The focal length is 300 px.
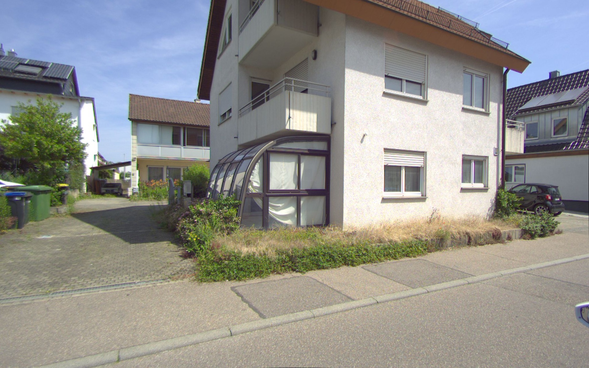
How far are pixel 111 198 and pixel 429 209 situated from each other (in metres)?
17.4

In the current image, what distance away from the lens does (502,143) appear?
1158 cm

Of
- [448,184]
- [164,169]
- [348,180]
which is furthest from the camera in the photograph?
[164,169]

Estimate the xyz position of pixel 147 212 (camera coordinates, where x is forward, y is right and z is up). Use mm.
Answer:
(11067, -5466, -918)

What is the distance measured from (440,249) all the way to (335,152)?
3.31 meters

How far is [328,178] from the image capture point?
786 cm

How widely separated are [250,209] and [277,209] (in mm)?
3664

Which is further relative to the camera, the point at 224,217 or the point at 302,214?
the point at 302,214

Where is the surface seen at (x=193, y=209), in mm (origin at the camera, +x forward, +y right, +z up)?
(6840, -2346, -500)

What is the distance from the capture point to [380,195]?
26.3 feet

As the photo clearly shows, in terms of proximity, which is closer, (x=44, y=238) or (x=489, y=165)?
(x=44, y=238)

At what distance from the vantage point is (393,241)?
21.4 ft

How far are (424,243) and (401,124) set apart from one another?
321 centimetres

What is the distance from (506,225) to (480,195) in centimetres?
156

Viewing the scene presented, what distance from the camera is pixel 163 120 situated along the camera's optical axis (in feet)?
75.3

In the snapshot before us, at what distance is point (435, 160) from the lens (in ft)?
29.7

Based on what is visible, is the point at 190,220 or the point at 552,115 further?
the point at 552,115

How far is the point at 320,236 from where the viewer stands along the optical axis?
632 cm

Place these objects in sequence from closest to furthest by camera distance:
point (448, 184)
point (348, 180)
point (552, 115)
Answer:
point (348, 180) → point (448, 184) → point (552, 115)

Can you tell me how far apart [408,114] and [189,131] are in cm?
2127

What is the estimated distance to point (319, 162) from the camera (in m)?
7.90

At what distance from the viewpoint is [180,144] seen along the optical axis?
23.9m

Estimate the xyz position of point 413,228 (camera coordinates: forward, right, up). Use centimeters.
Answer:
(736, 285, -99)
